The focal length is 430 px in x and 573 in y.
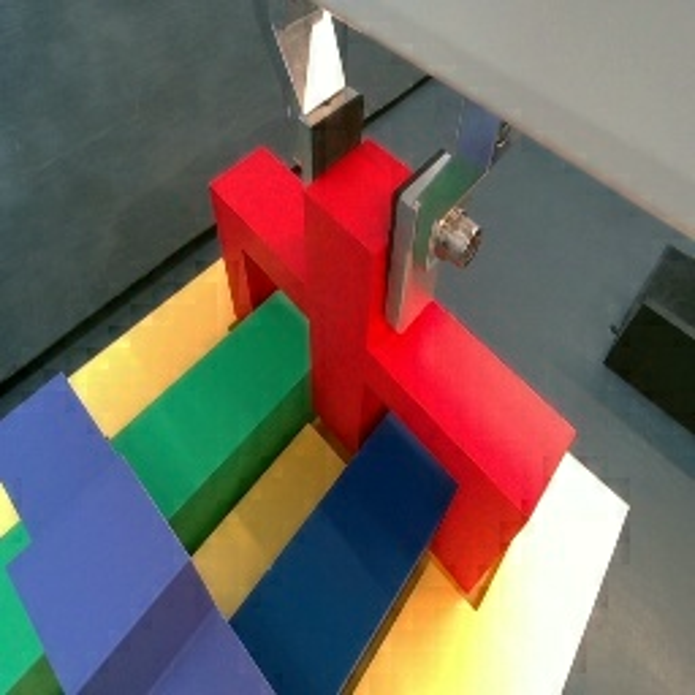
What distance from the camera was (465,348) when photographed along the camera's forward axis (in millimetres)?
146

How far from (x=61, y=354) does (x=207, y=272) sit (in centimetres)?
12.0

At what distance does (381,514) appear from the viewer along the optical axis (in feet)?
0.51

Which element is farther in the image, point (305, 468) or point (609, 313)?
point (609, 313)

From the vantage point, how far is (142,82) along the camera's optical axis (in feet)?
0.99

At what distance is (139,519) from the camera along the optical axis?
104 mm

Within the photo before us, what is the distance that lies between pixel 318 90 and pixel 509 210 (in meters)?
0.31

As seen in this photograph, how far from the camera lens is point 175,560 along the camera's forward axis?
0.328 ft

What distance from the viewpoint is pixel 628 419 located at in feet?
0.94

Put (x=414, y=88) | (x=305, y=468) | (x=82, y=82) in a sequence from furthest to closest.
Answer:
1. (x=414, y=88)
2. (x=82, y=82)
3. (x=305, y=468)

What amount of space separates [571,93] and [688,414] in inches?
11.85

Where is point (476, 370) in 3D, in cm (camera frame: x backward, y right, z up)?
(-14.2, 4.6, -0.5)

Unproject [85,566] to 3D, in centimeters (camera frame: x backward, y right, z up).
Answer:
(-9.9, -5.9, -3.8)

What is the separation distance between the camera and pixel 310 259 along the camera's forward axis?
14.7 cm

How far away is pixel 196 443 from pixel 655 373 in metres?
0.29

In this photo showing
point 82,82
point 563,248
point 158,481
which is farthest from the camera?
point 563,248

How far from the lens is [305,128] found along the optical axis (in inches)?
4.90

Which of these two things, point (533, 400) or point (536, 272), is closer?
point (533, 400)

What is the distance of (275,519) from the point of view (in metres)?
0.18

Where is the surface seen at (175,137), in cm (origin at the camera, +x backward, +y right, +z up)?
(-31.8, -12.3, 12.0)

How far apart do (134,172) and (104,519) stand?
25.1 cm

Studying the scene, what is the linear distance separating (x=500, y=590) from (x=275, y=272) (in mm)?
135

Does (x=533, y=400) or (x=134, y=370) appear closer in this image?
(x=533, y=400)
